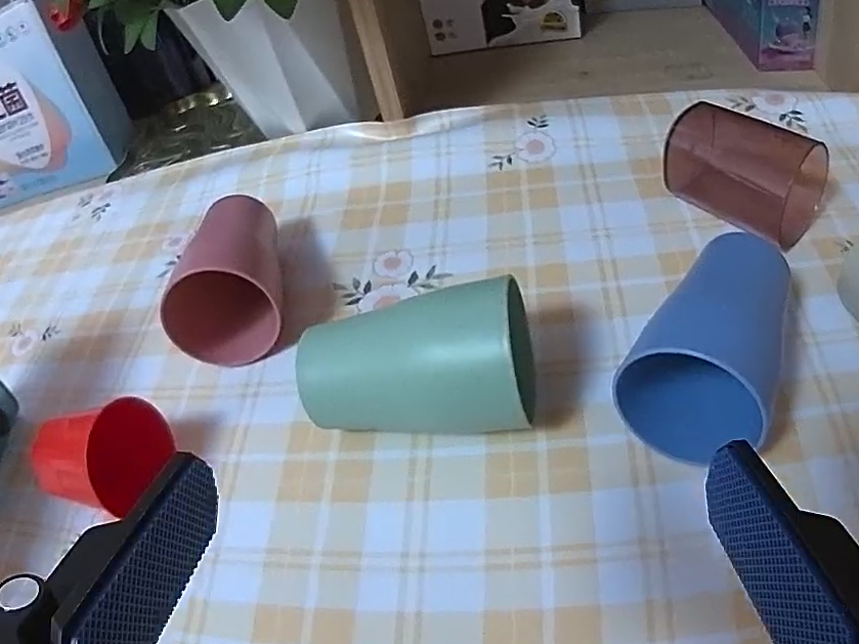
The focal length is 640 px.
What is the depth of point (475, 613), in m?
0.24
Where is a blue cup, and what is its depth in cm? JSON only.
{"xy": [696, 386], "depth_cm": 28.5}
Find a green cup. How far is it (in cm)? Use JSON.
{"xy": [440, 363], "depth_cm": 26.7}
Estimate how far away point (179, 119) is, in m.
0.71
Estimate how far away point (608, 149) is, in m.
0.46
